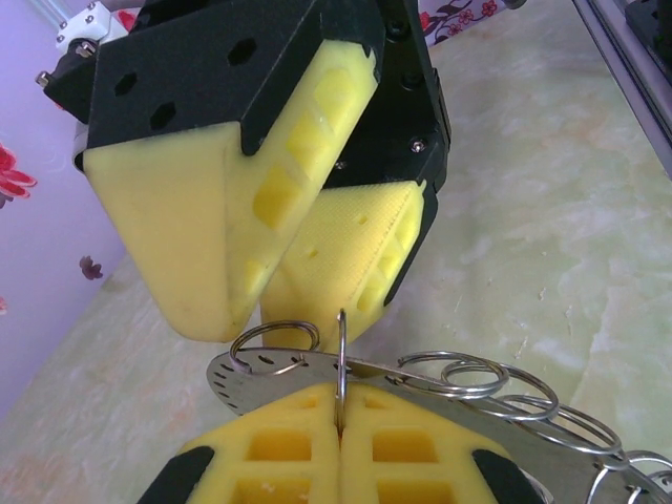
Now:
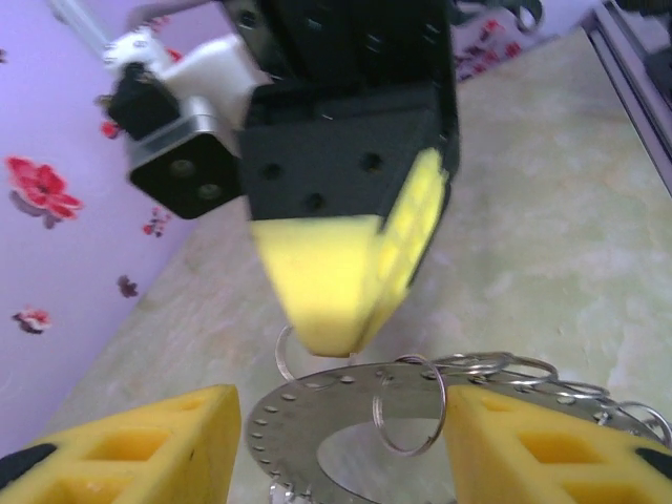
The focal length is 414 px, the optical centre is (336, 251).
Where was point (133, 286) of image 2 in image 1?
[98, 267]
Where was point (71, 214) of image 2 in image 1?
[23, 192]
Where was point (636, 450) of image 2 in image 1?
on the gripper
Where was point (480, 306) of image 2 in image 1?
[456, 273]
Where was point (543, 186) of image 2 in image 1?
[521, 146]
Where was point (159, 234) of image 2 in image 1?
hidden
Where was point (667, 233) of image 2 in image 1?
[651, 189]
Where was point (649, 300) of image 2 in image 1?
[633, 260]
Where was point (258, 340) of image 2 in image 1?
hidden
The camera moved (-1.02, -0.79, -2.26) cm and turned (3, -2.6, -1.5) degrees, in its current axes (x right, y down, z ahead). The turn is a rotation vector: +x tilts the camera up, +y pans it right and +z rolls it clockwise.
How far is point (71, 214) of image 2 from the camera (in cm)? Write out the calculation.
Same point in image 1: (23, 192)
Lens distortion: small
Corrected for the turn = (23, 192) rotated by (-3, 2.6, 1.5) degrees = (55, 208)
Parallax in x = 55 - 71 = -16 px
Pixels from centre = 55 - 336 = -281 px
Depth = (focal length × move right - pixels from centre × move ahead) / parallax = (414 × (-1.02) - (-281) × (-2.26)) / (-16) = (-422.28 - 635.06) / (-16) = -1057.34 / (-16) = 66.1 cm
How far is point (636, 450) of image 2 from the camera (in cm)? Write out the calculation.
Same point in image 1: it moves with the camera, so can't triangulate
Depth by eye ≈ 6.3 cm
